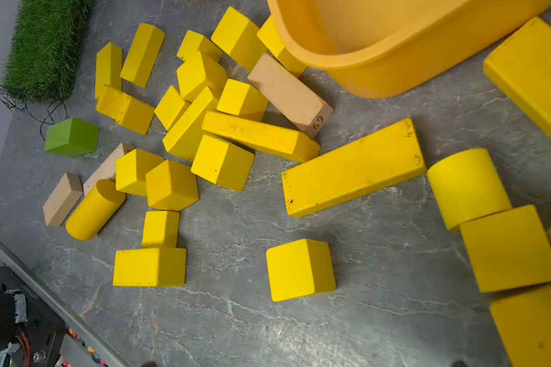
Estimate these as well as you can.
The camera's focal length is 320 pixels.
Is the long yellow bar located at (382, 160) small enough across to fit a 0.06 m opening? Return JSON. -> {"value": true}
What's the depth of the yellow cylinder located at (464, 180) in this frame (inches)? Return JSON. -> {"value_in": 6.0}
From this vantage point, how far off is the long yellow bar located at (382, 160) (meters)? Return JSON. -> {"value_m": 0.187}
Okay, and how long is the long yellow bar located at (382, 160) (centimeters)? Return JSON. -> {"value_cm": 8.8}
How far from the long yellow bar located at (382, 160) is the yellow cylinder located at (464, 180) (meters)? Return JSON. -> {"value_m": 0.048}
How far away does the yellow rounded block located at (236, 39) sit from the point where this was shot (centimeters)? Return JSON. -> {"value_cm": 24.5}
